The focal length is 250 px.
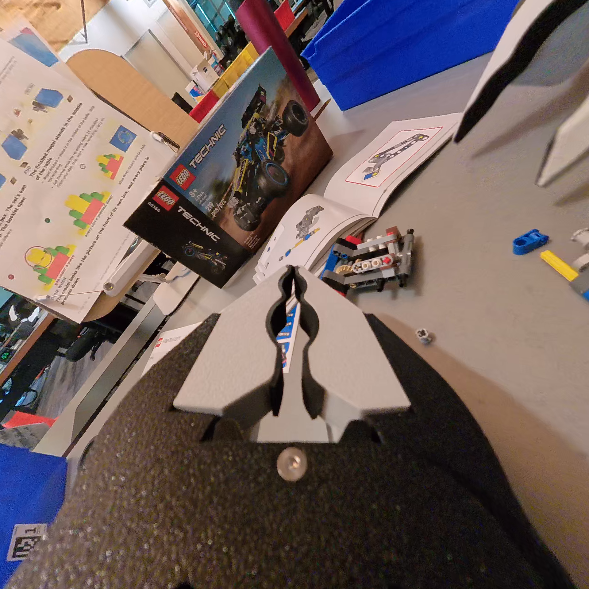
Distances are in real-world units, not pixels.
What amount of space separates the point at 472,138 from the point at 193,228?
0.30 metres

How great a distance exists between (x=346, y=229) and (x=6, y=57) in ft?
1.62

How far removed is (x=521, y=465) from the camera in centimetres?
10.5

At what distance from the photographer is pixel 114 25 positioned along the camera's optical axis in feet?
16.05

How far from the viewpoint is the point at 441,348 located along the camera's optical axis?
0.15 metres

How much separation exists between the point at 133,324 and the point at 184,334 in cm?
26.2

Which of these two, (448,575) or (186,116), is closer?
(448,575)

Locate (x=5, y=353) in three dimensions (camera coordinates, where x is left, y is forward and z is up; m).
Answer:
(1.520, 1.301, -0.309)

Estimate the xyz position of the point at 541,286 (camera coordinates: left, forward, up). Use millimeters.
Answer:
(-133, 133, 5)

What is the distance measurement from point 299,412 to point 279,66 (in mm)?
365

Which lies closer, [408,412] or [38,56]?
[408,412]

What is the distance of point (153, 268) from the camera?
144.5cm

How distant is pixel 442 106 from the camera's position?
267mm

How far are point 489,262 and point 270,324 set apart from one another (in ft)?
0.49

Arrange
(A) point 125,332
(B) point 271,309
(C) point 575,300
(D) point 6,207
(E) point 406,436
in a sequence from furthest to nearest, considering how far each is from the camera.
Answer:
(A) point 125,332, (D) point 6,207, (C) point 575,300, (B) point 271,309, (E) point 406,436

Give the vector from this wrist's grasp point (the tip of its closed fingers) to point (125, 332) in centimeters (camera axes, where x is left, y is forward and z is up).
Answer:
(36.7, 38.4, -9.8)

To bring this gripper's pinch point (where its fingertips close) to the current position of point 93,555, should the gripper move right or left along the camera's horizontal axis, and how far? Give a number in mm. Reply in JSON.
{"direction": "left", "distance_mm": 32}

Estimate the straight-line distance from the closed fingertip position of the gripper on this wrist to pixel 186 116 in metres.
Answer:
0.37

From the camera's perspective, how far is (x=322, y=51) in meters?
0.35

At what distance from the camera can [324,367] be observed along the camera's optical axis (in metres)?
0.07

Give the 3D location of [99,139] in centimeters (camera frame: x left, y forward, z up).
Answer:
(26.9, 34.2, 21.5)

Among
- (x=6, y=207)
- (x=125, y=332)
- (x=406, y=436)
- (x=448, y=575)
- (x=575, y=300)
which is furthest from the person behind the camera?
(x=125, y=332)

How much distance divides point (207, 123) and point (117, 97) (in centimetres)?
19.3

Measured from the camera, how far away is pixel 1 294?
2921mm

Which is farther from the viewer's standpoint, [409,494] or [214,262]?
[214,262]

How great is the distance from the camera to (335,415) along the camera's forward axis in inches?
2.75

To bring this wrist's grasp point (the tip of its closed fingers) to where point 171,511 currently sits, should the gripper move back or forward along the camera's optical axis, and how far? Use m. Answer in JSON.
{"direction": "back", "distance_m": 0.109}
